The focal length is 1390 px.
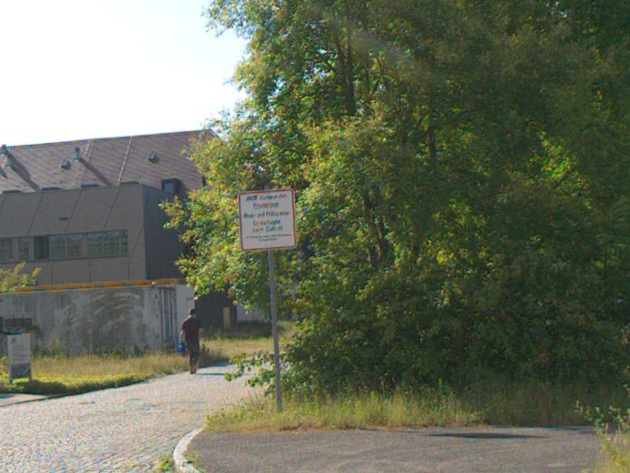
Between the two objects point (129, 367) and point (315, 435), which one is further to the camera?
point (129, 367)

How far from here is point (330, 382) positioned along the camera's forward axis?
21.5 meters

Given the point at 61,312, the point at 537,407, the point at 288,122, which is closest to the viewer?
the point at 537,407

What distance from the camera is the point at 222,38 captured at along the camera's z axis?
20.8 m

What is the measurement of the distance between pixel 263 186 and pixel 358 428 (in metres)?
6.53

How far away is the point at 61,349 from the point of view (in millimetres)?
46665

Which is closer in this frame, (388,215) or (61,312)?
(388,215)

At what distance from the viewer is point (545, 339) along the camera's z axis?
18.9 meters

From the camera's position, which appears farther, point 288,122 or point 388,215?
point 288,122

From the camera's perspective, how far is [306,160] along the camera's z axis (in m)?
21.2

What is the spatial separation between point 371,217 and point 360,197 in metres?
1.39

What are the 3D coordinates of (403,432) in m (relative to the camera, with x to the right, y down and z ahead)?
(1.02, 2.16, 16.14)

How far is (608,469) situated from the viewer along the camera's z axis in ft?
35.1

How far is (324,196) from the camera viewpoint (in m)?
19.3

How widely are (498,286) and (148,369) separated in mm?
21481

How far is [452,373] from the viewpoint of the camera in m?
19.1

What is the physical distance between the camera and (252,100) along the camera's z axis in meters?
22.4

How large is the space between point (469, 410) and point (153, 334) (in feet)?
97.7

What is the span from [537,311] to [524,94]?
3.12 meters

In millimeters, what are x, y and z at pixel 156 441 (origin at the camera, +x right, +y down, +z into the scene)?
(-2003, 2465, 17437)

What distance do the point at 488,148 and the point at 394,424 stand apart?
4.79m

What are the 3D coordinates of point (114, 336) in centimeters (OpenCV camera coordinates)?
(-674, 317, 4643)

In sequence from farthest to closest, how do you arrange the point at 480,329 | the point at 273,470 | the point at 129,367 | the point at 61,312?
the point at 61,312, the point at 129,367, the point at 480,329, the point at 273,470
